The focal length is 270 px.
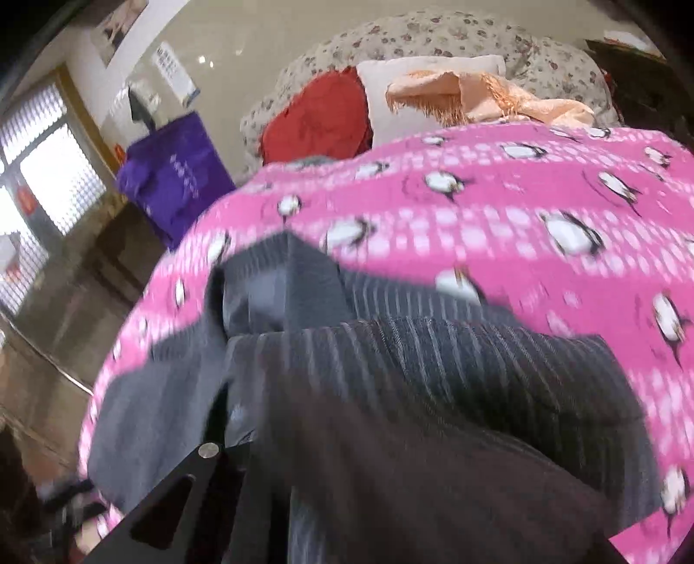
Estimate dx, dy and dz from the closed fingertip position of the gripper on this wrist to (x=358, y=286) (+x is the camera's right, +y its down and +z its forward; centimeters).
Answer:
(0.6, -5.0, 6.5)

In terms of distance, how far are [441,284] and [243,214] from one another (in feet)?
0.948

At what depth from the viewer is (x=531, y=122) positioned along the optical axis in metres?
0.261

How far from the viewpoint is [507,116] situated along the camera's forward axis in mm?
366

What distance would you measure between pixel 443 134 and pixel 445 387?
0.373 m

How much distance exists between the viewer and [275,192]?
0.359 m

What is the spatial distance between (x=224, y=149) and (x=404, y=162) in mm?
1070

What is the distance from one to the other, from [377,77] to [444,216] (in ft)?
2.000

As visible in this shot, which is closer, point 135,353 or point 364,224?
point 364,224

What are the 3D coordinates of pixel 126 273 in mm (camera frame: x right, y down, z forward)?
(-1384, -193, 1222)

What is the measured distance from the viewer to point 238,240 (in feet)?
1.007

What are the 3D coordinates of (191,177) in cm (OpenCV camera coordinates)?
(-41.3, -33.4, 55.1)

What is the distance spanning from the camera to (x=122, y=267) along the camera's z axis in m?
1.189

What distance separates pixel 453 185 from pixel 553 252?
0.117 metres

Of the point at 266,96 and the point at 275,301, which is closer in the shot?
the point at 275,301

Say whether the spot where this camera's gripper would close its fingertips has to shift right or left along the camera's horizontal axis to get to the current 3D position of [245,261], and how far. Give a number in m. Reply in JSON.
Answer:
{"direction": "left", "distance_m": 0.101}

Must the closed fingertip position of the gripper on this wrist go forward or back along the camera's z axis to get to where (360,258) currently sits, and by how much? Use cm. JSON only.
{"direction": "forward", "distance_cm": 7.9}

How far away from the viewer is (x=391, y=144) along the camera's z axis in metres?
0.367

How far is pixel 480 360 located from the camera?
10.2 centimetres

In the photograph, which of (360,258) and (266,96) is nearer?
(360,258)

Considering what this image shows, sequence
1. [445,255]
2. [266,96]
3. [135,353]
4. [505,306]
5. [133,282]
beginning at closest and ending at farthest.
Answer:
[505,306] → [445,255] → [135,353] → [266,96] → [133,282]

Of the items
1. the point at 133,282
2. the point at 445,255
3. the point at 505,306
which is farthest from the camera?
the point at 133,282

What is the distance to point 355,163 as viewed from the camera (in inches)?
14.76

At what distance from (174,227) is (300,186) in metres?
0.444

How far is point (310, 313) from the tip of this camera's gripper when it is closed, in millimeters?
72

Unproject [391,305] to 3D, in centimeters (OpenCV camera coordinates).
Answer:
(2.8, 0.0, 17.7)

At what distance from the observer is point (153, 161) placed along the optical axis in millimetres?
470
